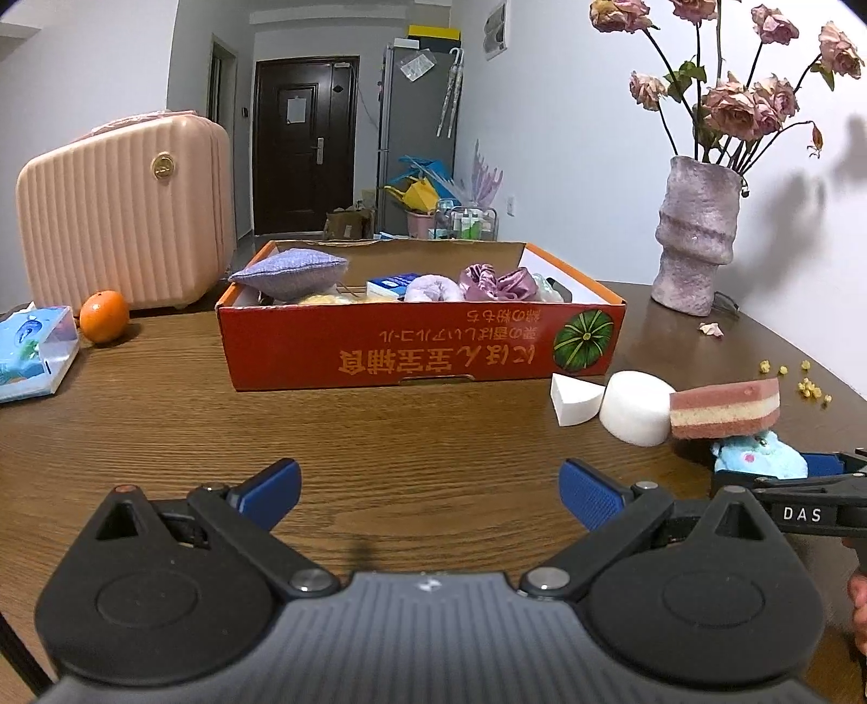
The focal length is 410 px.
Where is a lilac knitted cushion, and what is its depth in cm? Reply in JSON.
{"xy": [290, 274], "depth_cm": 30.2}
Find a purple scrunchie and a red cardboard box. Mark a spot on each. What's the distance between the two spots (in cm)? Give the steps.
Purple scrunchie: pixel (483, 277), depth ≈ 39.0 cm
Red cardboard box: pixel (371, 343), depth ≈ 29.3 cm
Gap across the image ≈ 11.7 cm
Depth gap = 39.0 − 29.3 = 9.7 cm
Straight-line distance = √(gap across the image² + depth gap²) = √(11.7² + 9.7²) = 15.2 cm
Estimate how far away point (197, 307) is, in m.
0.442
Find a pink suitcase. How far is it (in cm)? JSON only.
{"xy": [128, 208], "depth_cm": 34.4}
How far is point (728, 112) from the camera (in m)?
0.298
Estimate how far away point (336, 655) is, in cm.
4.2
